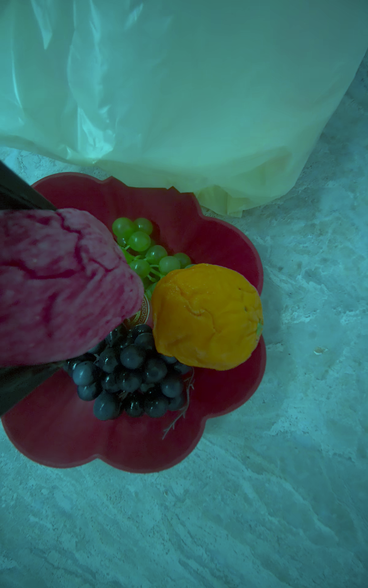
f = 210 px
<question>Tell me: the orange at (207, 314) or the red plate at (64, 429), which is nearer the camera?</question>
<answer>The orange.</answer>
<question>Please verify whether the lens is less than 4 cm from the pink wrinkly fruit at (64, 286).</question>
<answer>No.</answer>
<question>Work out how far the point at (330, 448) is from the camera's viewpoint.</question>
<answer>19.7 cm.</answer>
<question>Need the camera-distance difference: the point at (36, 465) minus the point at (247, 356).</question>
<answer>9.3 cm.</answer>
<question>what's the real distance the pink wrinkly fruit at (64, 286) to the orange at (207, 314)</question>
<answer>7.3 cm.</answer>
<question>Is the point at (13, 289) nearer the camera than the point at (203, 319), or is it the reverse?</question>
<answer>The point at (13, 289).</answer>
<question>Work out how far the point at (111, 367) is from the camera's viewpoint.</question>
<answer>15.8 cm.</answer>
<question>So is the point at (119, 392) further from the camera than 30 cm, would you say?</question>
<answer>No.</answer>
